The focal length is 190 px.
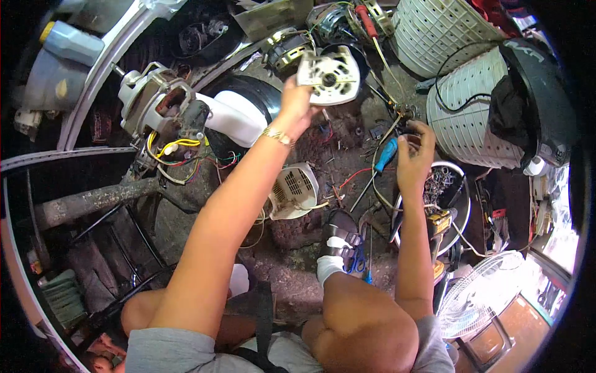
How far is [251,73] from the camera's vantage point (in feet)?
1.74

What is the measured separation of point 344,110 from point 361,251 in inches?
17.15

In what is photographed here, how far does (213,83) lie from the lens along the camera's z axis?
56.9 centimetres

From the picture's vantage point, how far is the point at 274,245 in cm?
60.9

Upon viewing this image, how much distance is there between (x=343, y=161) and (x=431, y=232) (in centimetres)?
31.4

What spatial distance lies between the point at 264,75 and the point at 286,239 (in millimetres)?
528

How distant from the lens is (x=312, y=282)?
2.027ft

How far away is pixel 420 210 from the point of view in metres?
0.28

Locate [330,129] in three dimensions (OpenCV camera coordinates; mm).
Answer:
(110, -161, 517)

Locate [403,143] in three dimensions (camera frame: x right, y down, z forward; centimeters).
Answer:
(19.4, -7.5, 28.6)

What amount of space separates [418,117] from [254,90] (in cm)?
46.9

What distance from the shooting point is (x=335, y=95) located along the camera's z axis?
1.063 ft

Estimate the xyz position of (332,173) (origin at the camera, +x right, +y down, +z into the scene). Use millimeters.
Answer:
(118, -40, 539)

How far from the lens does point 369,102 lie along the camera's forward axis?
494mm

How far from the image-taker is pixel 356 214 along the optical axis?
534 mm

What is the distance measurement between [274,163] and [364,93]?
0.40m

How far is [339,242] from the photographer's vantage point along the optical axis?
51.5 cm
